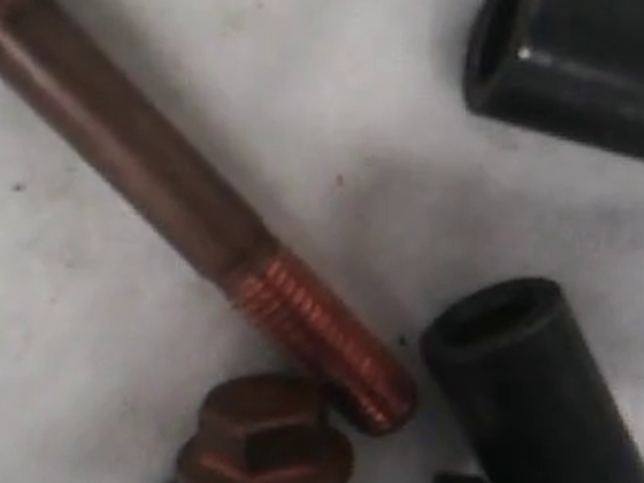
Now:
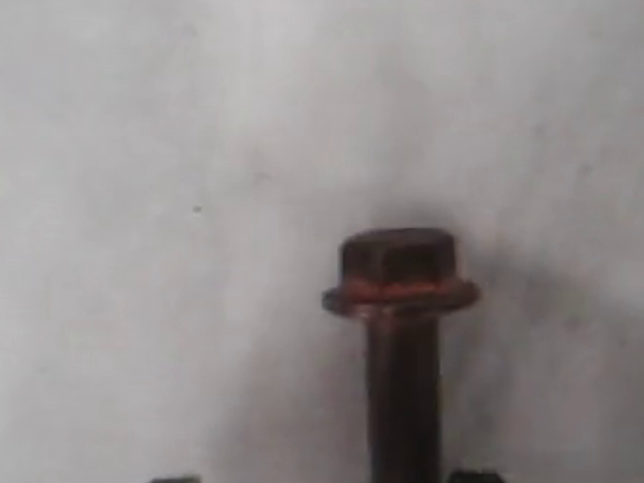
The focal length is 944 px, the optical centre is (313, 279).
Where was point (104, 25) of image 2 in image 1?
out of view
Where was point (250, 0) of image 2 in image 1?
out of view
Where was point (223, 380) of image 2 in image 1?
out of view
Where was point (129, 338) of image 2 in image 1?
out of view
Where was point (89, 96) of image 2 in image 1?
out of view
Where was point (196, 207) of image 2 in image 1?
out of view
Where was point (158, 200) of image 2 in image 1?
out of view
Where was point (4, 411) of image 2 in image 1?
out of view
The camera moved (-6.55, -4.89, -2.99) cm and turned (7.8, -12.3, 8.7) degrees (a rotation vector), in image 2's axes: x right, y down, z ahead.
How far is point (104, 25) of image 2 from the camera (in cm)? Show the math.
Match in image 1: out of view, so can't triangulate
Depth: about 13.7 cm
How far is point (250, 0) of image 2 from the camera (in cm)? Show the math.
Match in image 1: out of view, so can't triangulate
Depth: about 13.6 cm
